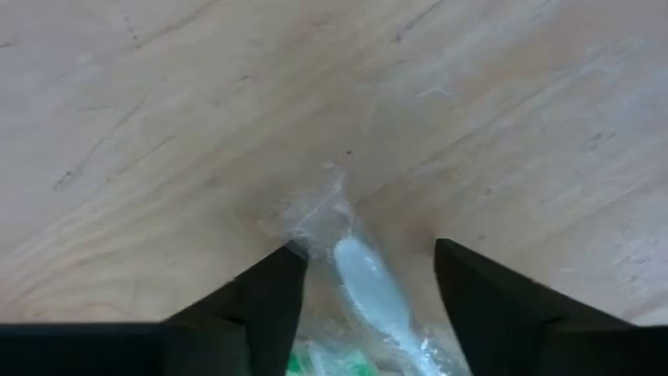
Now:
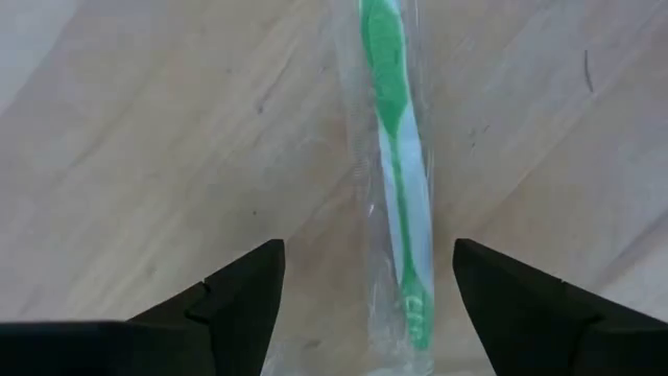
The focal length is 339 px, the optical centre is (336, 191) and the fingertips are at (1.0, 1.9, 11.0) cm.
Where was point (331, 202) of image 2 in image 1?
[430, 165]
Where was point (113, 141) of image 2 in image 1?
out of view
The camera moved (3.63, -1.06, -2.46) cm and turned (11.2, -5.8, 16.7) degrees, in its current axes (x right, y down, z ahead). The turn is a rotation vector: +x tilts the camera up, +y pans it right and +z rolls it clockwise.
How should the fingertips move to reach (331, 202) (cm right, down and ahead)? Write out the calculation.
Match in image 1: (430, 165)
Lens distortion: small
With the camera's turn undone = (430, 165) rotated by (-11.2, 5.8, -16.7) degrees = (465, 199)
Disparity in x = 465 - 331 = 134 px
Pixels from centre = 465 - 336 = 129 px
Depth = (focal length · move right - pixels from centre · move ahead) / disparity = (339 · 3.63 - 129 · (-2.46)) / 134 = (1230.57 - (-317.34)) / 134 = 1547.91 / 134 = 11.6 cm
Right of the camera = (x - centre x) · depth / focal length = (331 - 336) · 11.6 / 339 = -0.2 cm
Down from the camera = (y - centre y) · depth / focal length = (202 - 191) · 11.6 / 339 = 0.4 cm
Offset = (right, down, depth) - fingertips = (-0.2, 0.4, 11.6) - (1.0, 1.9, 11.0) = (-1.2, -1.5, 0.6) cm
Would closing now pinch that exact spot? maybe
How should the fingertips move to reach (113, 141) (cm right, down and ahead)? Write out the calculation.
Match in image 1: out of view, so can't triangulate
Estimated depth ≈ 10.9 cm
Right of the camera = (x - centre x) · depth / focal length = (113 - 336) · 10.9 / 339 = -7.2 cm
Down from the camera = (y - centre y) · depth / focal length = (141 - 191) · 10.9 / 339 = -1.6 cm
Offset = (right, down, depth) - fingertips = (-7.2, -1.6, 10.9) - (1.0, 1.9, 11.0) = (-8.2, -3.5, -0.1) cm
Would closing now pinch that exact spot? no
